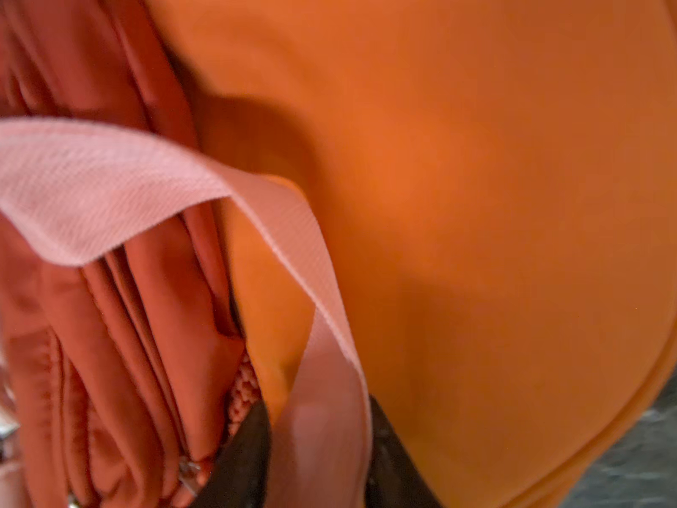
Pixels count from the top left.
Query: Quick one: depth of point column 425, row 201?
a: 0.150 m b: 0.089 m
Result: b: 0.089 m
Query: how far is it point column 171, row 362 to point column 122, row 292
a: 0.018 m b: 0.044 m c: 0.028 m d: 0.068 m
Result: c: 0.028 m
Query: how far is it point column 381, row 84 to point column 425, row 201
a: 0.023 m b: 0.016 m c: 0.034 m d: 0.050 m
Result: c: 0.034 m
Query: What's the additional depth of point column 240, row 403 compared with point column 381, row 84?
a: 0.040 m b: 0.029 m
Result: b: 0.029 m
